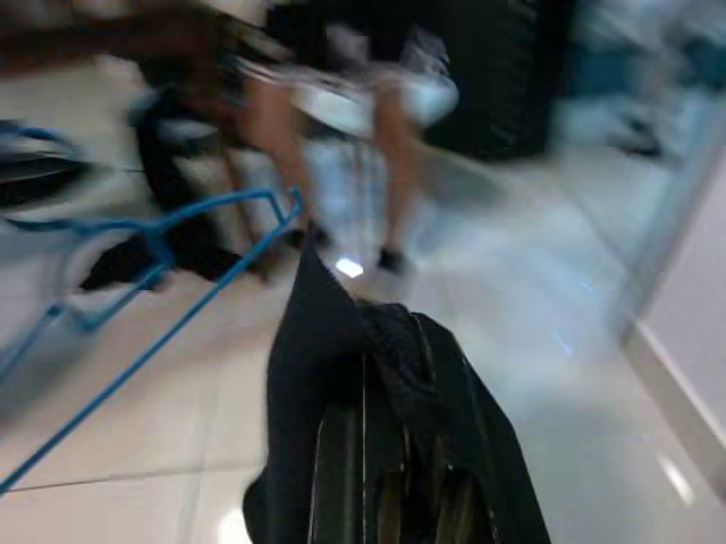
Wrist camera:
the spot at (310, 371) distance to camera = 8 centimeters.
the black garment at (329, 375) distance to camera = 8 centimeters.
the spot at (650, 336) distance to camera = 90 centimeters.
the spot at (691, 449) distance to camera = 82 centimeters.
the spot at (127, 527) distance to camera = 79 centimeters.
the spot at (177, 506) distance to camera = 81 centimeters.
